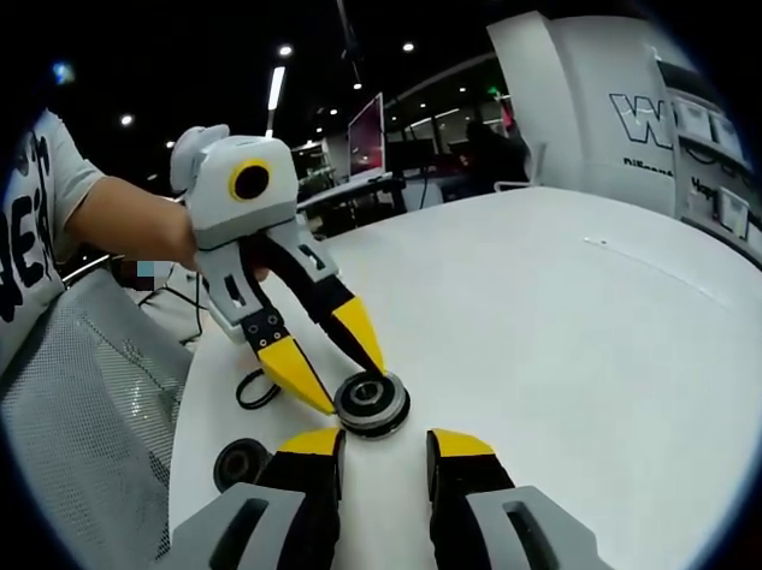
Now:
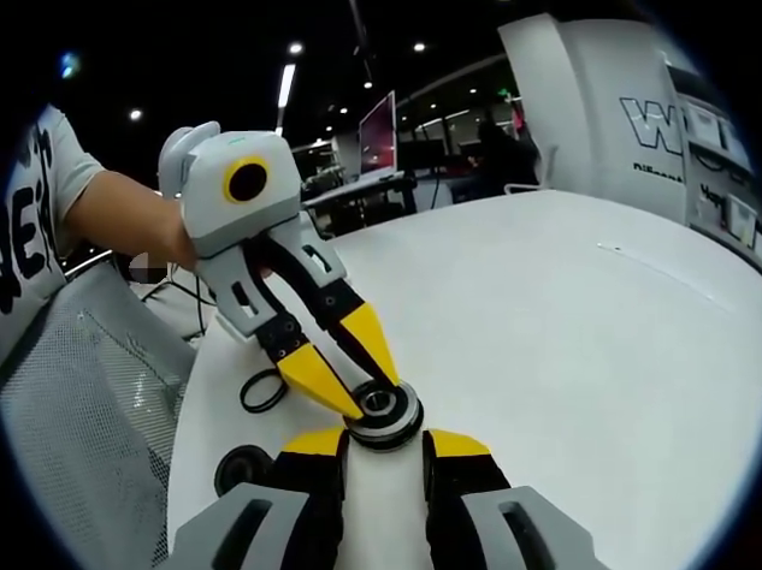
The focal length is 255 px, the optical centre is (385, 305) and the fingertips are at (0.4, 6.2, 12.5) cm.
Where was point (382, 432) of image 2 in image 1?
[370, 419]
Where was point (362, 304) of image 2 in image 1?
[352, 298]
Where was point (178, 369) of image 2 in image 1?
[175, 373]
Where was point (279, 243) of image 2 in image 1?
[277, 242]
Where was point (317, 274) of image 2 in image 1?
[311, 271]
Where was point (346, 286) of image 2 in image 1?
[337, 282]
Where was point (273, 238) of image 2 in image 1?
[271, 238]
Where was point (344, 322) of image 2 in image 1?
[337, 315]
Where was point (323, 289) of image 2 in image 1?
[316, 284]
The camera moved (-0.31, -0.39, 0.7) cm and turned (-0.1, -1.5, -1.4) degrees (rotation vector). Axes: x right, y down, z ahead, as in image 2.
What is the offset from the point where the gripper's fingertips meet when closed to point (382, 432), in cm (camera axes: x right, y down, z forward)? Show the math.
Same point in image 1: (370, 419)
Lens distortion: too large to triangulate
Depth by eye ≈ 11.4 cm
Right of the camera ≈ -0.1 cm
Down from the camera ≈ 6.2 cm
Offset = (right, down, depth) - fingertips = (-0.1, 6.2, 11.4) - (0.4, 6.2, 12.5) = (-0.5, 0.0, -1.1) cm
Between the fingers? yes
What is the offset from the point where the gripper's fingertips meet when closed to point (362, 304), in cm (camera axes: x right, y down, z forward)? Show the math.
Same point in image 1: (352, 298)
Lens distortion: small
With the camera's turn undone = (352, 298) rotated by (0.1, 1.5, 1.4) degrees = (359, 297)
Parallax in y = 297 - 304 = -7 px, too small to triangulate
Depth by eye ≈ 14.3 cm
Right of the camera = (x - centre x) · depth / focal length = (362 - 385) · 14.3 / 255 = -1.3 cm
Down from the camera = (y - centre y) · depth / focal length = (304 - 305) · 14.3 / 255 = -0.1 cm
Offset = (right, down, depth) - fingertips = (-1.3, -0.1, 14.3) - (0.4, 6.2, 12.5) = (-1.7, -6.3, 1.8) cm
Between the fingers? no
